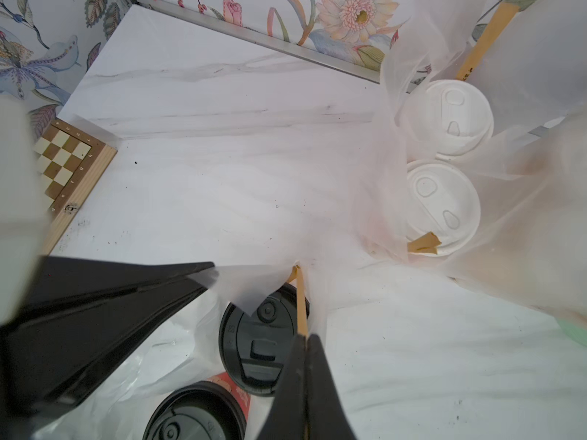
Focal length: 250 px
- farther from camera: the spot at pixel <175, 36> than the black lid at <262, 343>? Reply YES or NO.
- YES.
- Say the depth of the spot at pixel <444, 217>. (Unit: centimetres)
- Looks like 21.7 centimetres.
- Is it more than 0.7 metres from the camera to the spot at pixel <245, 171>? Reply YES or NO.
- NO.
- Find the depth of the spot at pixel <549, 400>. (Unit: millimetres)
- Roughly 329 millimetres from the viewpoint.
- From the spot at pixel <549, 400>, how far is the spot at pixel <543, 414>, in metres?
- The distance is about 0.020 metres.
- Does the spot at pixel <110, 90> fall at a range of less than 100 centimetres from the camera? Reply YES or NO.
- YES.
